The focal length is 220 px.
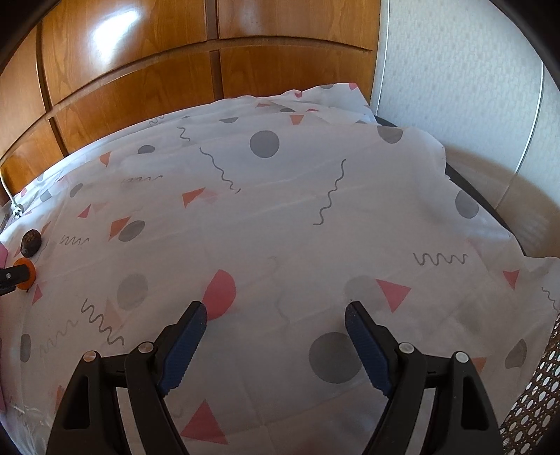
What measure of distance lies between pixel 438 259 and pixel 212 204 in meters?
0.21

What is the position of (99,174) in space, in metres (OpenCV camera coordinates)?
(-0.275, -0.109, 0.239)

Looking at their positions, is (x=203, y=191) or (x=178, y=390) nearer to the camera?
(x=178, y=390)

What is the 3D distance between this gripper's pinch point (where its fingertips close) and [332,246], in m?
0.06

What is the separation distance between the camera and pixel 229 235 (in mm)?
164

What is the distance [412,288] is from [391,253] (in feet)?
0.11

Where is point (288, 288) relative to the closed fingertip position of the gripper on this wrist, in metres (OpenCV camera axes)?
(0.008, -0.009, 0.005)

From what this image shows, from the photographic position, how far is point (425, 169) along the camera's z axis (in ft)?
0.59

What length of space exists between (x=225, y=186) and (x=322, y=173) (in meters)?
0.10

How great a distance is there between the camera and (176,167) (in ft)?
0.77

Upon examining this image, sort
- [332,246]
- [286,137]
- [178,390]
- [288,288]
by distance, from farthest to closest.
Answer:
[286,137], [332,246], [288,288], [178,390]

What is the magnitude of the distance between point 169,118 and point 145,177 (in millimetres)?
194

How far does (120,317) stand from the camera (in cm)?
11.7

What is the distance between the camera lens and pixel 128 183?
0.23 m

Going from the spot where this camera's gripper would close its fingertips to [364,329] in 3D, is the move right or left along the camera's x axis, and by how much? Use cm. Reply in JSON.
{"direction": "right", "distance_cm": 4.0}

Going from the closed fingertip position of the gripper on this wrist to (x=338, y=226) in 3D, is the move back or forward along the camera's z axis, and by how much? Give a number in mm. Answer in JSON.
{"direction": "forward", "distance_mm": 39}

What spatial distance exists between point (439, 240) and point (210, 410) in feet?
0.72

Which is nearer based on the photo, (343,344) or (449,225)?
(343,344)

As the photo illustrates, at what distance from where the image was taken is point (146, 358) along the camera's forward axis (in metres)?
0.06

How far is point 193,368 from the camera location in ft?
0.33

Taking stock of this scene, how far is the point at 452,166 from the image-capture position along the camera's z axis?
0.30m

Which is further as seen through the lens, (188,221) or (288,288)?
(188,221)

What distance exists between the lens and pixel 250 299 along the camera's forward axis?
5.11 inches

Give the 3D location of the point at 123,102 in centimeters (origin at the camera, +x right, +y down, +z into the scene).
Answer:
(-30.3, -28.4, 27.8)

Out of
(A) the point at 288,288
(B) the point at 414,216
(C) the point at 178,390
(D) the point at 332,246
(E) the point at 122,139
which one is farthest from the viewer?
(E) the point at 122,139

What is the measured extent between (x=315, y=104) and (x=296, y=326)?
387mm

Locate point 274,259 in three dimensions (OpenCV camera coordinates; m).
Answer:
(0.000, 0.011, 0.149)
